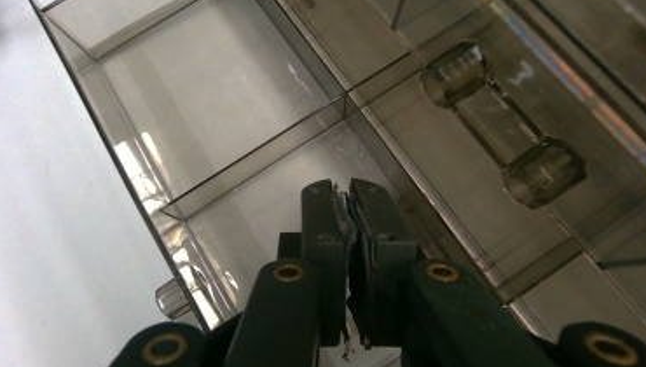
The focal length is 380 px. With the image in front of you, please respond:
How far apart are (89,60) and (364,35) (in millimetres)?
102

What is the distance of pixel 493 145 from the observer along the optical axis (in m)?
0.075

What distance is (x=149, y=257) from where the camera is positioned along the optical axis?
0.396 feet

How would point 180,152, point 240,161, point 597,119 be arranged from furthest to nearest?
point 180,152
point 240,161
point 597,119

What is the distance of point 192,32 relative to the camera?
0.142 meters

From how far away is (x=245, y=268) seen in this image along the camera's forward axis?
0.391 feet

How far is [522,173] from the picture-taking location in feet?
0.232

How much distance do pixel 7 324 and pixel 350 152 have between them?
4.85 inches

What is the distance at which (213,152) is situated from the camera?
0.130 meters

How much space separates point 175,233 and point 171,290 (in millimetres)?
27

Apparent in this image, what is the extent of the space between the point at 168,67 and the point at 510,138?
119 millimetres

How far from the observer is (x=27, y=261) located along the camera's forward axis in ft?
0.395

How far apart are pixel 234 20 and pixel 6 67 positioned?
8.9 cm

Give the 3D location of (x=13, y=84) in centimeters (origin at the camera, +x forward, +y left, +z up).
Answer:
(13.8, 11.7, 3.7)

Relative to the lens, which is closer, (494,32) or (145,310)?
(494,32)

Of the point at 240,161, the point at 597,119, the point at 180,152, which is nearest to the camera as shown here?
the point at 597,119

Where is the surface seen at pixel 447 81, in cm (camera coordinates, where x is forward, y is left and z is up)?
(7.5, -2.4, 2.0)

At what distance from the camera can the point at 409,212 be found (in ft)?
0.401

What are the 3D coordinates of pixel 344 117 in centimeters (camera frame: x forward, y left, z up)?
(12.9, -0.7, 2.2)

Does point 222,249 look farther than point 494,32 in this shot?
Yes

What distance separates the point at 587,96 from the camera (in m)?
0.061

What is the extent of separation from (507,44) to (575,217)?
0.037 metres

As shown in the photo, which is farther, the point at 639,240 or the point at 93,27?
the point at 93,27
